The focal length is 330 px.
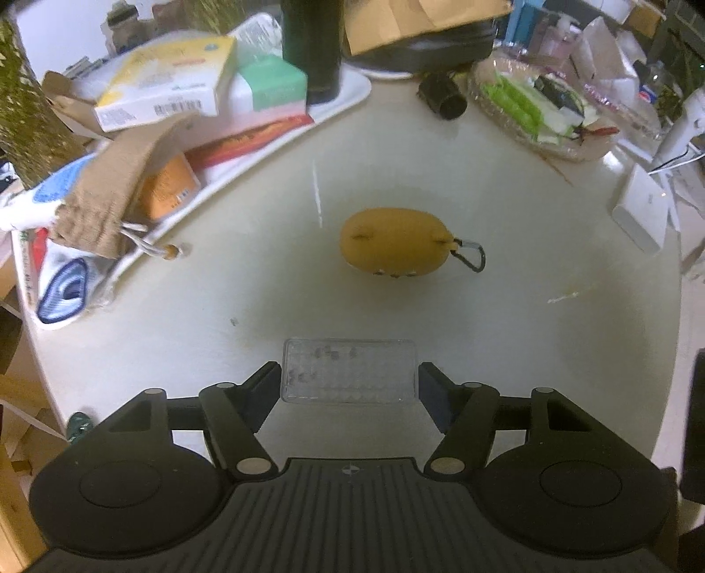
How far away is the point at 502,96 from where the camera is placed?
309 millimetres

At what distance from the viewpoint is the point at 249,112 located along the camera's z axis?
25.4cm

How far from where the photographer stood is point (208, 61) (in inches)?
7.99

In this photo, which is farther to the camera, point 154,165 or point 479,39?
point 479,39

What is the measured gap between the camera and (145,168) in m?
0.174

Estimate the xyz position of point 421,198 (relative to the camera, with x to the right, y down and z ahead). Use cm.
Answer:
(6.1, -8.0, 26.4)

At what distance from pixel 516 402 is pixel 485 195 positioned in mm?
230

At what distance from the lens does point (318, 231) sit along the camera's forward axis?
0.243 m

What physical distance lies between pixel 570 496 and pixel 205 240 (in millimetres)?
260

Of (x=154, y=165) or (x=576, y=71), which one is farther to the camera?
(x=576, y=71)

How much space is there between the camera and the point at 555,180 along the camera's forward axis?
0.958 feet

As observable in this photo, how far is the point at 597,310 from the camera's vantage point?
224mm

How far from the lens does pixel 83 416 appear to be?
0.161 m

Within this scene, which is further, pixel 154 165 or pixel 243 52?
pixel 243 52

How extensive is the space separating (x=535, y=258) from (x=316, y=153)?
0.216 meters

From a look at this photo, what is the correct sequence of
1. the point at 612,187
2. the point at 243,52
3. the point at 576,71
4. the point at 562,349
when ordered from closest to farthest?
the point at 562,349 < the point at 243,52 < the point at 612,187 < the point at 576,71

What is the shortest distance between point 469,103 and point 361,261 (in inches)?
12.00

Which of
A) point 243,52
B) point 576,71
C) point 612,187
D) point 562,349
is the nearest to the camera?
point 562,349

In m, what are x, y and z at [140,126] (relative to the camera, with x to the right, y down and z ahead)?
(-0.160, -0.127, 0.189)

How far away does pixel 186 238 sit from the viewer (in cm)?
23.6

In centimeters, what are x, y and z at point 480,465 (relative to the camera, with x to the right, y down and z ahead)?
(2.9, 3.9, 6.2)

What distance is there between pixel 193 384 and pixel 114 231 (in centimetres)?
11.4

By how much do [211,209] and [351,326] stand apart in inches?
6.02
